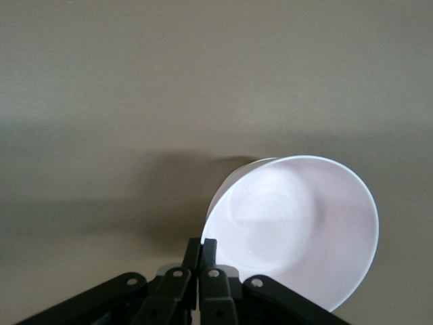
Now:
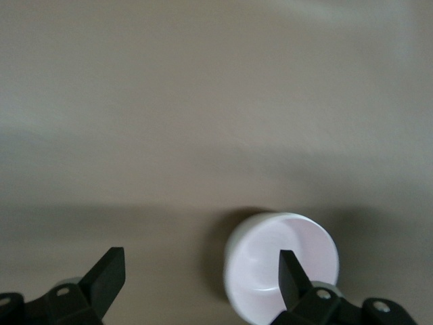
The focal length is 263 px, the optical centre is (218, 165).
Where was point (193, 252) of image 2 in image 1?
[181, 198]
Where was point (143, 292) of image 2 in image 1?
[131, 238]
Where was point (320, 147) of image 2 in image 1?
[312, 88]
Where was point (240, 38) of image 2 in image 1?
out of view
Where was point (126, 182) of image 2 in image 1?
[107, 126]
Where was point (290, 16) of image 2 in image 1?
out of view
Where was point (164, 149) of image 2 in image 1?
[144, 90]
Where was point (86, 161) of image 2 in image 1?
[63, 104]
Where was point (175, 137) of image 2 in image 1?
[156, 77]
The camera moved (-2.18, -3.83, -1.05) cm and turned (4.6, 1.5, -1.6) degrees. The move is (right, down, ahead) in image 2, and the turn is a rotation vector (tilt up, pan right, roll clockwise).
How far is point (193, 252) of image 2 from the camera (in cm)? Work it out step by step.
Match in image 1: (181, 198)
Lens distortion: small
Corrected for the turn = (181, 198) rotated by (-4.6, -1.5, 1.6) degrees = (172, 219)
Shift in y = 219 - 252 = -33 px
Pixels from centre = 219 - 165 = 54 px
Depth = (focal length × move down - pixels from centre × move ahead) / shift = (263 × (-3.83) - 54 × (-1.05)) / (-33) = (-1007.29 - (-56.7)) / (-33) = -950.59 / (-33) = 28.8 cm
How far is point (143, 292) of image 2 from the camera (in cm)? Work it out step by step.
Match in image 1: (131, 238)
Lens distortion: small
Corrected for the turn = (131, 238) rotated by (-4.6, -1.5, 1.6) degrees = (119, 259)
Shift in y = 259 - 292 = -33 px
Pixels from centre = 259 - 165 = 94 px
Depth = (focal length × move down - pixels from centre × move ahead) / shift = (263 × (-3.83) - 94 × (-1.05)) / (-33) = (-1007.29 - (-98.7)) / (-33) = -908.59 / (-33) = 27.5 cm
